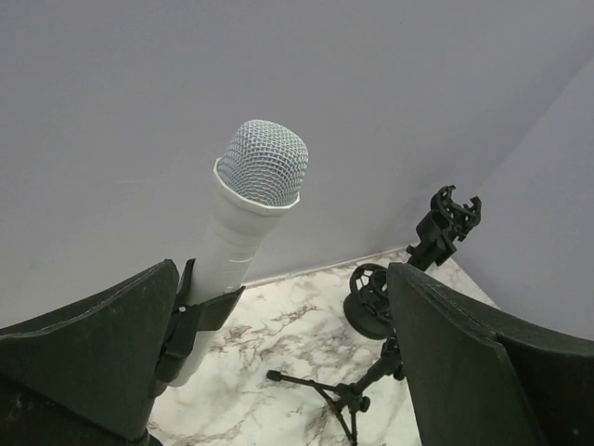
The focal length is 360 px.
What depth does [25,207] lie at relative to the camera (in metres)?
0.342

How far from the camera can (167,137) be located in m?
0.372

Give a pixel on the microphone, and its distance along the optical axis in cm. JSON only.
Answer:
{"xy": [249, 218], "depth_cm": 19.0}

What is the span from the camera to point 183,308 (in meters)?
0.214

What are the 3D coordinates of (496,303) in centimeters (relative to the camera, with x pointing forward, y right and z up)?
(95.6, 52.1, -20.1)

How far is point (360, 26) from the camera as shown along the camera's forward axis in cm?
40.5

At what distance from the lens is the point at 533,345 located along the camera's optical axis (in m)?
0.066

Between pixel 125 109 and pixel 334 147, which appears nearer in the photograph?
pixel 125 109

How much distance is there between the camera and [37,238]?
37.2cm

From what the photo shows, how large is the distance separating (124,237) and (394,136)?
16.92 inches

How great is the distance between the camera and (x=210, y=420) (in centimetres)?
46.8

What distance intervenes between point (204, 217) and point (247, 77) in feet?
0.647

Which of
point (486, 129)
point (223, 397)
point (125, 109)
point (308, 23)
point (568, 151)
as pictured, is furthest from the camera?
point (568, 151)

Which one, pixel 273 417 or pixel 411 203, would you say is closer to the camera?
pixel 273 417

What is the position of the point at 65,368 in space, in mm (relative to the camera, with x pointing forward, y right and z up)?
(76, -50, -30)

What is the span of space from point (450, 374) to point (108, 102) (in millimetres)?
338

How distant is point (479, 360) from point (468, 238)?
104.2 cm

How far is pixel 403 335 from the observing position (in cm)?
12.7
